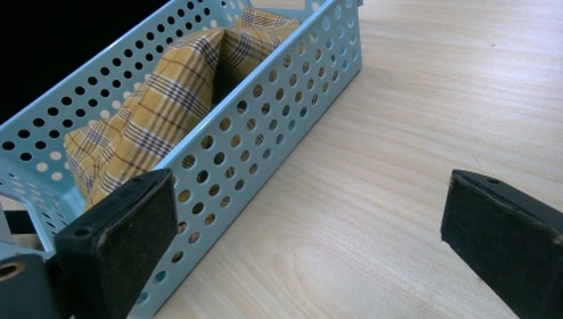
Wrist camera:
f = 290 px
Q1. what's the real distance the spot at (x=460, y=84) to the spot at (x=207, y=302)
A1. Around 24.1 centimetres

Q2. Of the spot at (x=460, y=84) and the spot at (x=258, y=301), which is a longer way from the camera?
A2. The spot at (x=460, y=84)

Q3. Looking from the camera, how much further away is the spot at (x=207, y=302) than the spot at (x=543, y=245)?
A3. Around 12.1 centimetres

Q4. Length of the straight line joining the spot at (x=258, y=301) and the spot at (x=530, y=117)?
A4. Around 21.0 centimetres

